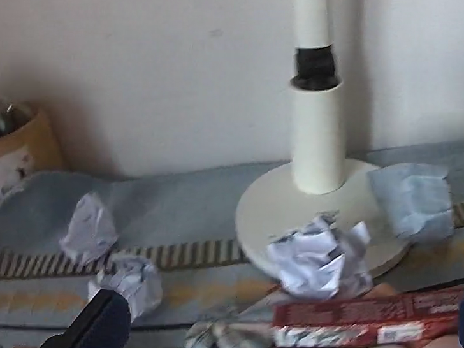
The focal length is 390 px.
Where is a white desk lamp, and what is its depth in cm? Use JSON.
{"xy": [315, 150], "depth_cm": 35.0}
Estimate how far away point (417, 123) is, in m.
0.43
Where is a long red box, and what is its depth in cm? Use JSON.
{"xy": [398, 316], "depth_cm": 20.2}
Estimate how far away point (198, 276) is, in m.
0.32
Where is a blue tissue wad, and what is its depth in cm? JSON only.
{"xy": [413, 198], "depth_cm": 29.1}
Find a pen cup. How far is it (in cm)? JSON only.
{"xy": [9, 144], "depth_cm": 30.3}
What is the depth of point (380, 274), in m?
0.30
